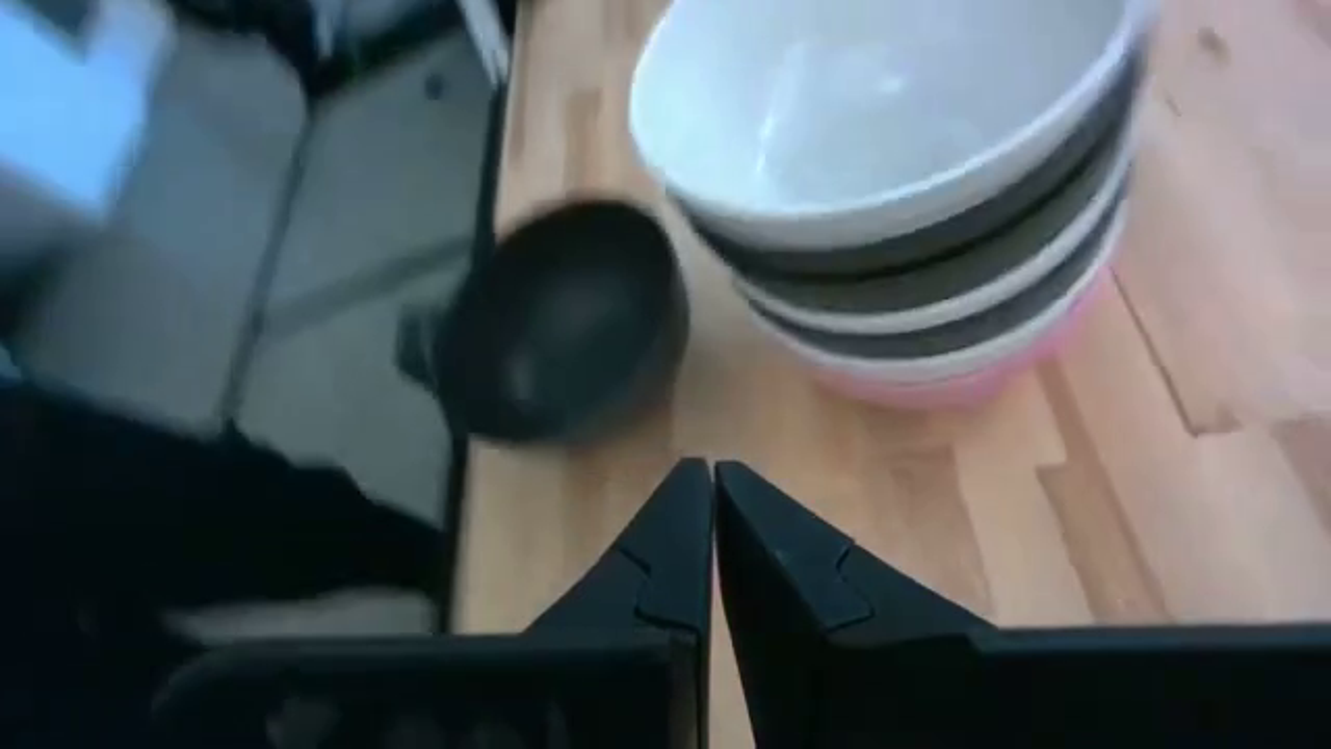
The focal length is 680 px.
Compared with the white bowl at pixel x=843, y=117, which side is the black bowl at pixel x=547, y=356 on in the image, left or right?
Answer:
Left
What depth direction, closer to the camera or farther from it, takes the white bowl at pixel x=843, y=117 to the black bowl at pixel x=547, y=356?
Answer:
Farther
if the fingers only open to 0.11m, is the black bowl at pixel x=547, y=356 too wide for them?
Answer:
Yep
